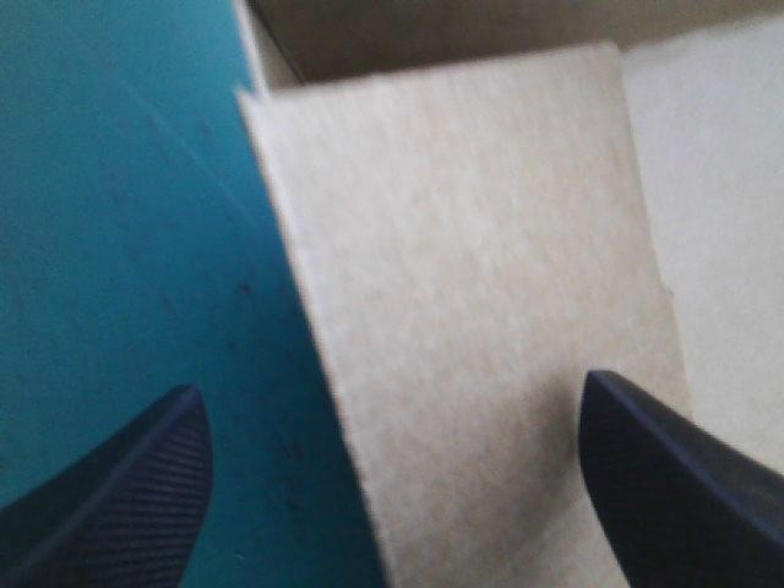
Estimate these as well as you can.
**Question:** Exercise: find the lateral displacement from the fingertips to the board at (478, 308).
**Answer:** Close to 1.5 centimetres right.

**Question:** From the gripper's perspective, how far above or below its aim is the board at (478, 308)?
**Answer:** The board at (478, 308) is 2.5 centimetres up.

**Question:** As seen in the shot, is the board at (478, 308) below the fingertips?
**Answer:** No.

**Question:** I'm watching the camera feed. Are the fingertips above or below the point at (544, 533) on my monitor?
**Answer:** The fingertips appear above the point at (544, 533) in the frame.

